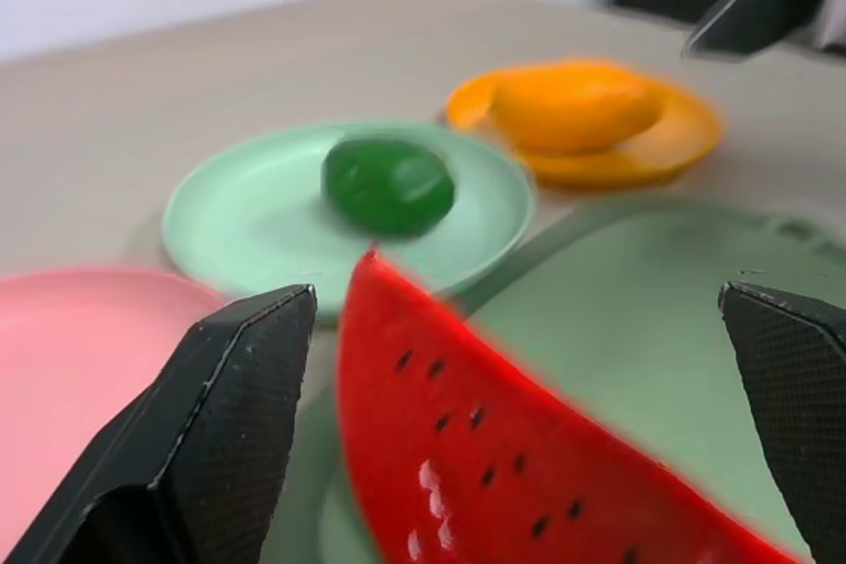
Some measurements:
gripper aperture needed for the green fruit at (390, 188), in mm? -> 68 millimetres
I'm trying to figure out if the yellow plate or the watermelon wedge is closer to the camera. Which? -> the watermelon wedge
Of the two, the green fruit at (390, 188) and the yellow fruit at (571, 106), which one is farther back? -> the yellow fruit
